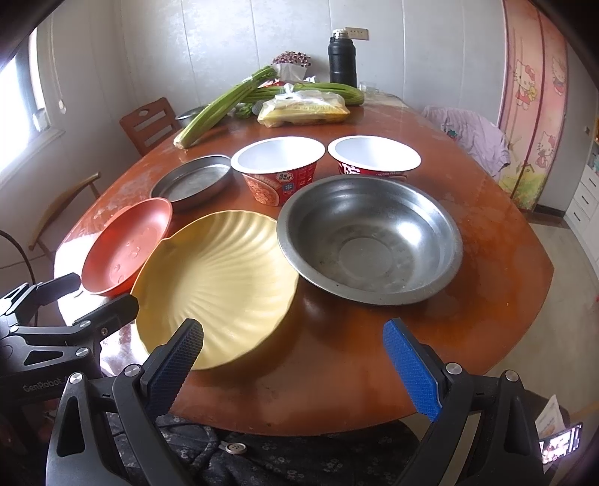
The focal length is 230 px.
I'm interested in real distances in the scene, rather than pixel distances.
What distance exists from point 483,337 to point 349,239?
0.151m

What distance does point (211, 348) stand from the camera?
0.466 feet

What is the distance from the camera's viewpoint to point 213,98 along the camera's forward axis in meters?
1.061

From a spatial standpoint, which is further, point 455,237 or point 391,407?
point 455,237

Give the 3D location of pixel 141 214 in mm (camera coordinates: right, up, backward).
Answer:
(-211, 56, -263)

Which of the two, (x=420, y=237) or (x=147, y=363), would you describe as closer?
(x=147, y=363)

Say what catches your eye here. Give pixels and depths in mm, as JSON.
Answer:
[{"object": "steel bowl", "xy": [371, 236], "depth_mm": 211}, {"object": "shell dish", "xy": [221, 277], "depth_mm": 192}]

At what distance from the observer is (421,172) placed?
0.981 ft

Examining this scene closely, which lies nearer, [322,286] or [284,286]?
[322,286]

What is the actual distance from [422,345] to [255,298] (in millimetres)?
122

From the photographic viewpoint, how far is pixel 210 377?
13.7cm

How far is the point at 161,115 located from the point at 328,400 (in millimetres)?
1589

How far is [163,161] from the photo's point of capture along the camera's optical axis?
44.7 centimetres

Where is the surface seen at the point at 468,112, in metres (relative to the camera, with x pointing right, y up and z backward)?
(0.956, 0.790, -0.815)

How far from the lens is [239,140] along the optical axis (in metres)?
0.450

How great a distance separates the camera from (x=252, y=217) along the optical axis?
0.696 feet

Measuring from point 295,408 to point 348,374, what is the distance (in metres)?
0.041

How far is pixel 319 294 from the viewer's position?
0.582 ft
